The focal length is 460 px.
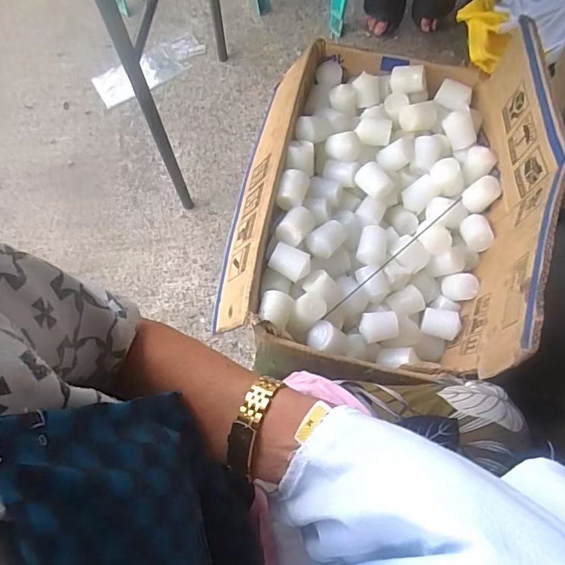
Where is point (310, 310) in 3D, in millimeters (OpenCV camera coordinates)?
(33, 34, 538)

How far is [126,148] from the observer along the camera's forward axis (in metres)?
1.21

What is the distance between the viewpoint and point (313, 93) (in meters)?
0.68

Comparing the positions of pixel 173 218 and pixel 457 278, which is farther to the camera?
pixel 173 218

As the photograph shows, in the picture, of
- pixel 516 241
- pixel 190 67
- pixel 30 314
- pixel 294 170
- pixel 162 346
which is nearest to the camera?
pixel 30 314

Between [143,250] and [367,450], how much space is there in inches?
38.23

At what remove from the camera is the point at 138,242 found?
1103mm

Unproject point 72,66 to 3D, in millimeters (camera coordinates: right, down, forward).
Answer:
(-600, -619, 1338)

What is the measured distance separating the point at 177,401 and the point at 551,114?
0.49 meters

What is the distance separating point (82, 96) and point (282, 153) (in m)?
0.92

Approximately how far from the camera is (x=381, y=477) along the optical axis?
0.19 meters

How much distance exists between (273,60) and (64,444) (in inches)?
50.85

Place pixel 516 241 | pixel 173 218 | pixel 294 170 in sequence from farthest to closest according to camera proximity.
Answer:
1. pixel 173 218
2. pixel 294 170
3. pixel 516 241

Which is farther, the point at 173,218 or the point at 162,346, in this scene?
the point at 173,218

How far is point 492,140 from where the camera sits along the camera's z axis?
631 millimetres

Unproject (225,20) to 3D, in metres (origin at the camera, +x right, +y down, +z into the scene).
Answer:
(-0.168, -0.785, 1.388)

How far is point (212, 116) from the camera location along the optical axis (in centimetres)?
122.4

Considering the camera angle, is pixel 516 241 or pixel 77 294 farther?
pixel 516 241

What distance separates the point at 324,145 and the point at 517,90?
252 mm

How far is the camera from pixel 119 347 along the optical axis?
0.896ft

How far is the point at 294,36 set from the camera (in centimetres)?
131.2

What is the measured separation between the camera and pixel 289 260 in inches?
21.76

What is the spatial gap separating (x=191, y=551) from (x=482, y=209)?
565 millimetres
